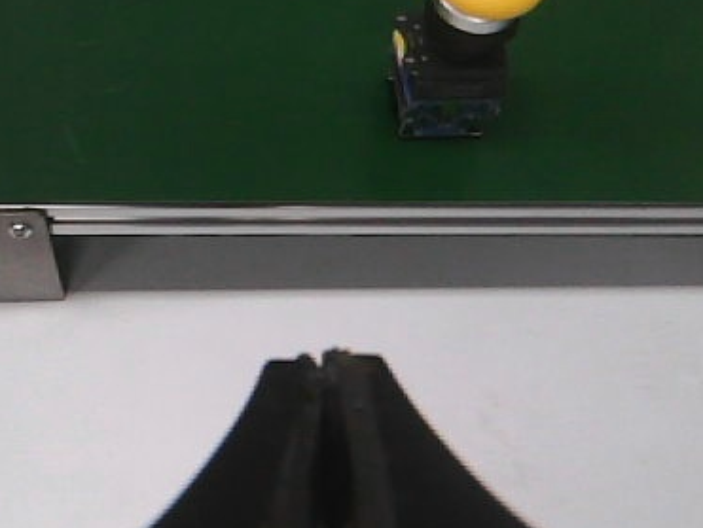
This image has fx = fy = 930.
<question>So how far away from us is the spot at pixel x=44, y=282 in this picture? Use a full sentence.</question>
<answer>Seen from the camera, the spot at pixel x=44, y=282 lies at a depth of 0.34 m.</answer>
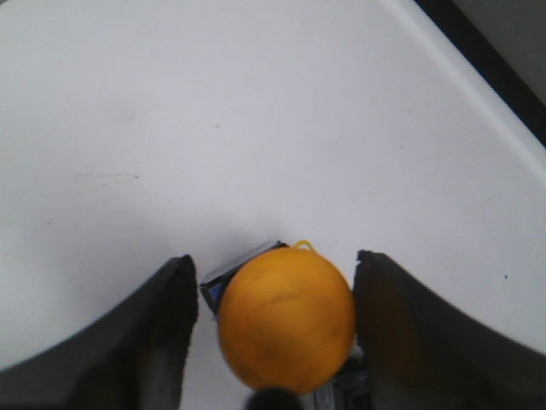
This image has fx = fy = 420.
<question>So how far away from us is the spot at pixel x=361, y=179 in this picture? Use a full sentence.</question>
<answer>Seen from the camera, the spot at pixel x=361, y=179 lies at a depth of 0.20 m.</answer>
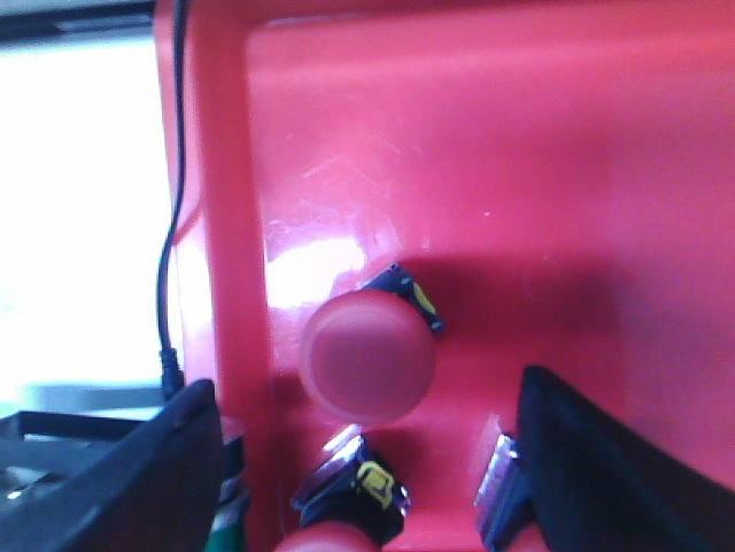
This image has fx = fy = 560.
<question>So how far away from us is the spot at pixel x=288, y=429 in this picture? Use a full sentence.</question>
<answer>Seen from the camera, the spot at pixel x=288, y=429 lies at a depth of 0.23 m.</answer>
